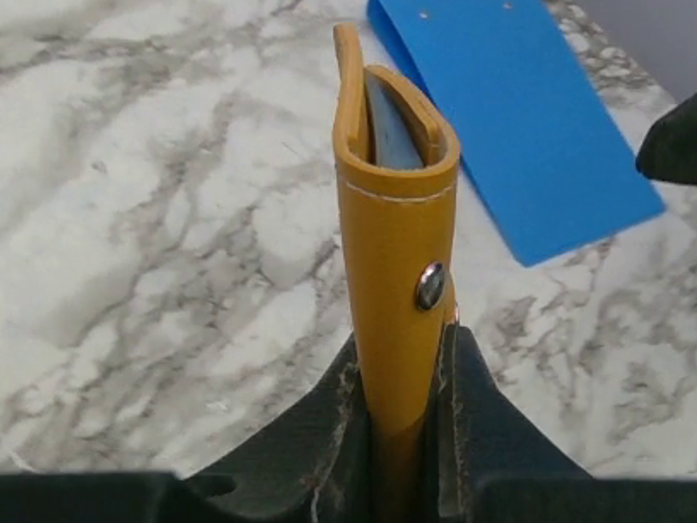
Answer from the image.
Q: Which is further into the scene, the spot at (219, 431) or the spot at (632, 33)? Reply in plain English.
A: The spot at (632, 33) is further.
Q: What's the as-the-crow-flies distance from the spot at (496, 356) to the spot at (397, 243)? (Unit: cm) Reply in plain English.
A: Just about 35.4 cm.
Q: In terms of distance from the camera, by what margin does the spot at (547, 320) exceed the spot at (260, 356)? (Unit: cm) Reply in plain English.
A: Depth difference is 7.1 cm.
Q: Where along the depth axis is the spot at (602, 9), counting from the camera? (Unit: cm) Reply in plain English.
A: Looks like 68.3 cm.
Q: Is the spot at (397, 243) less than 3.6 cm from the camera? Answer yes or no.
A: no
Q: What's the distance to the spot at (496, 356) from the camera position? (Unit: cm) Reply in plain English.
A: I'd say 42.9 cm.
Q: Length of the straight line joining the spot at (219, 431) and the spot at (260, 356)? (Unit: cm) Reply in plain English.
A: Best guess: 4.4 cm.
